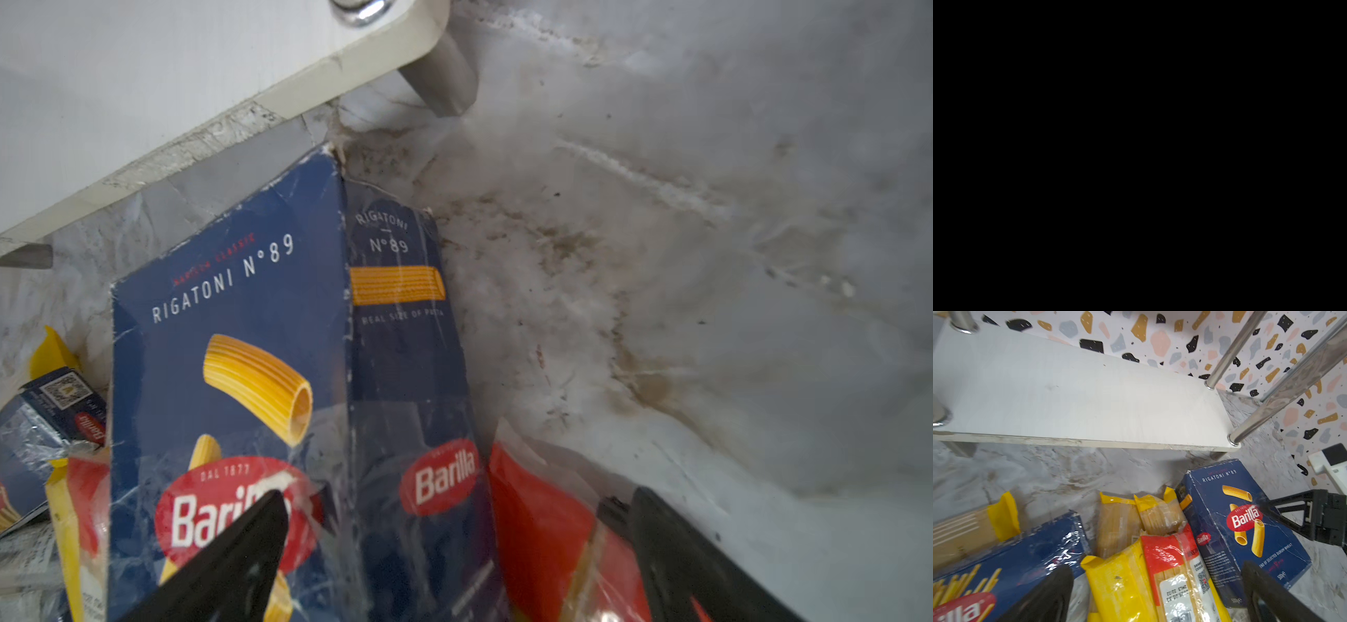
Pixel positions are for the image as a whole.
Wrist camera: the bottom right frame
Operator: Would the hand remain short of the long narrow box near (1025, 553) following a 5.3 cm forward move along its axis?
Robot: Yep
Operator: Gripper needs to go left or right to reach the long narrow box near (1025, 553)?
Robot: Left
